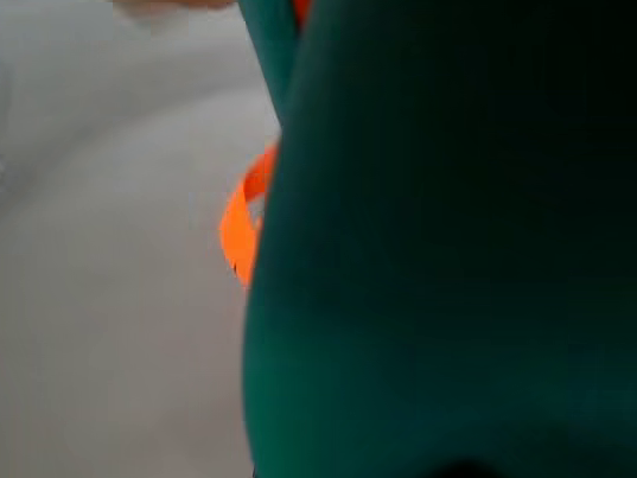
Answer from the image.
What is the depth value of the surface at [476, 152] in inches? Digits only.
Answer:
2.4
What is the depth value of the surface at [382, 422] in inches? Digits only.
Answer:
2.5
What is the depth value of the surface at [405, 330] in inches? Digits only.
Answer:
2.5
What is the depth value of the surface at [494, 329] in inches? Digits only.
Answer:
2.5
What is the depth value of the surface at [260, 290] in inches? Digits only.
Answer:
2.8
